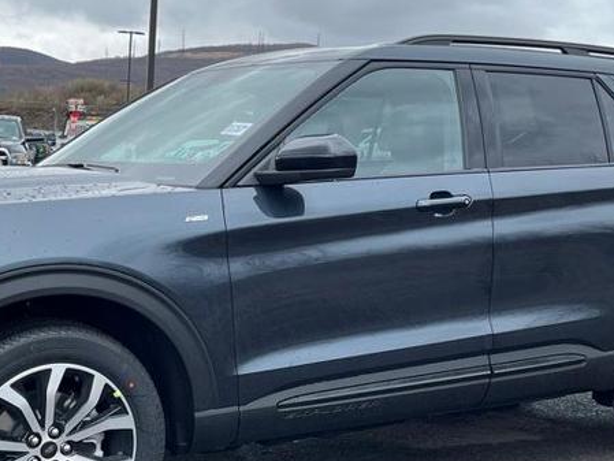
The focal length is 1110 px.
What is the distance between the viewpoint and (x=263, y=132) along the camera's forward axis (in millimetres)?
4022

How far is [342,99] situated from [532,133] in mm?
949

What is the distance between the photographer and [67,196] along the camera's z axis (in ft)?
11.9

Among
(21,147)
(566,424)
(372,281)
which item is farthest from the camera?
(21,147)

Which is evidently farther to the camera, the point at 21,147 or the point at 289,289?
the point at 21,147

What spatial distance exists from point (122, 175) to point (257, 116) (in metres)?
0.55

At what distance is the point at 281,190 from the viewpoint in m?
3.90

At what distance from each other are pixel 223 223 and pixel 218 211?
5 centimetres

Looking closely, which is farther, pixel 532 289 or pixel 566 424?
pixel 566 424

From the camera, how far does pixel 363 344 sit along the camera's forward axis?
13.2 ft

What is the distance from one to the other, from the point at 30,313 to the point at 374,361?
1.26m

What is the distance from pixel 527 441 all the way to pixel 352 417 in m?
1.59

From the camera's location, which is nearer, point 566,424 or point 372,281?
point 372,281

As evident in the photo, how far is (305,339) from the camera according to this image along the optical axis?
12.8 ft

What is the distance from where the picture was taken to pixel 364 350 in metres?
4.04

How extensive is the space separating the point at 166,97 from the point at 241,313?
1.62 m

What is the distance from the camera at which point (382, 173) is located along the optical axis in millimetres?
4222

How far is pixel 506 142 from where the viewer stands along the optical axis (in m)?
4.61

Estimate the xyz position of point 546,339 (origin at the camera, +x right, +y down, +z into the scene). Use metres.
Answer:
(0.97, 0.45, 4.55)

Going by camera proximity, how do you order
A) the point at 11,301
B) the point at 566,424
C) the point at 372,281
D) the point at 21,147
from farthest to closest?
the point at 21,147, the point at 566,424, the point at 372,281, the point at 11,301

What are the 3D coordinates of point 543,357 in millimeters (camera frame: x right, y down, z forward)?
(961, 517, 4541)

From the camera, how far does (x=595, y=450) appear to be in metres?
5.18

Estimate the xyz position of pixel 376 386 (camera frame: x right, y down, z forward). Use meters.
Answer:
(0.26, 0.57, 4.07)
